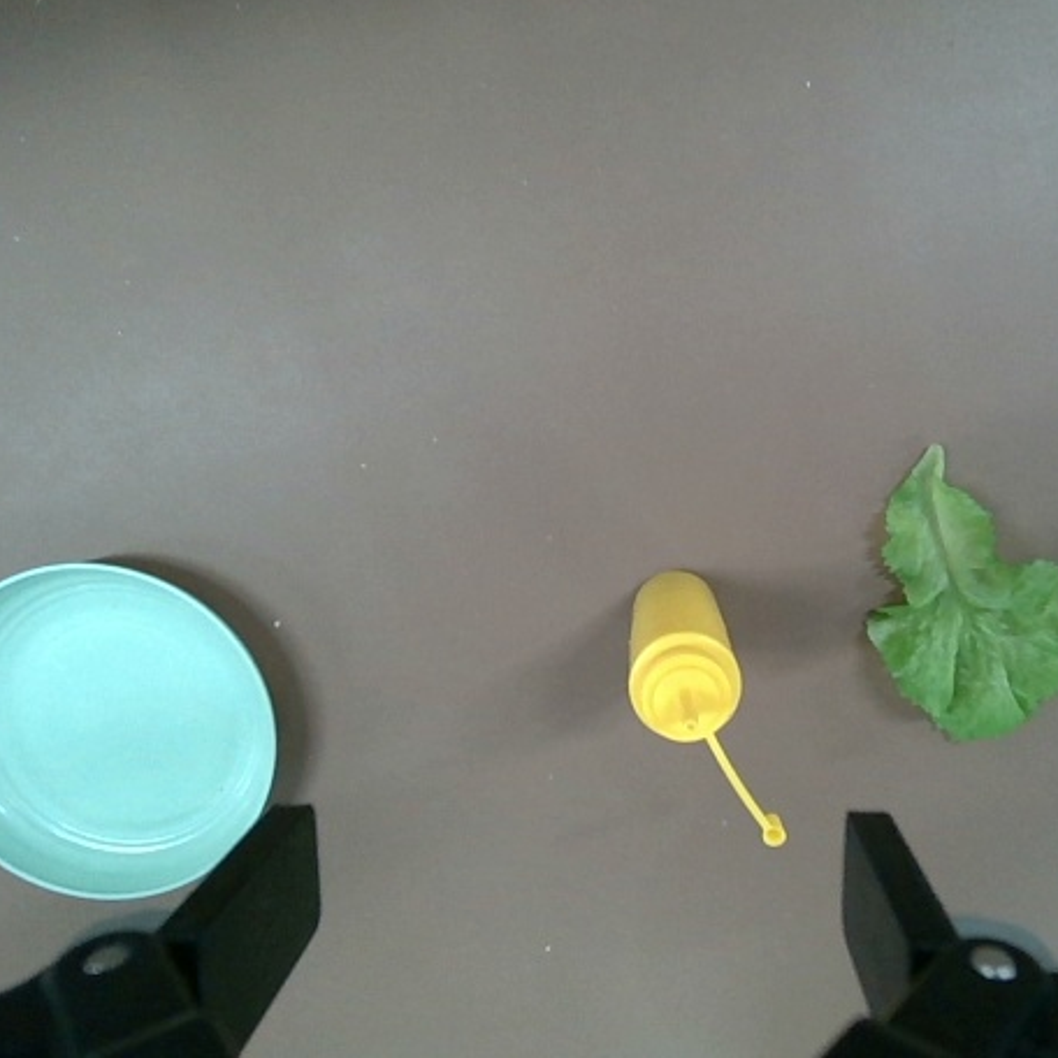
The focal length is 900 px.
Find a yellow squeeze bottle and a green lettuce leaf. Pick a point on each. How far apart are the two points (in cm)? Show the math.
Yellow squeeze bottle: at (685, 674), depth ≈ 36.7 cm
Green lettuce leaf: at (984, 641), depth ≈ 51.3 cm
Difference across the image ≈ 17.8 cm
Depth difference = 51.3 − 36.7 = 14.6 cm
Distance = √(difference across the image² + depth difference²) = √(17.8² + 14.6²) = 23.0 cm
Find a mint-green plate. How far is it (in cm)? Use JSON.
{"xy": [98, 732], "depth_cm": 51.9}
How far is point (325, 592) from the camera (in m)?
0.514
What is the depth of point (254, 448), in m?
0.501
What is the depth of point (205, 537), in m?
0.509
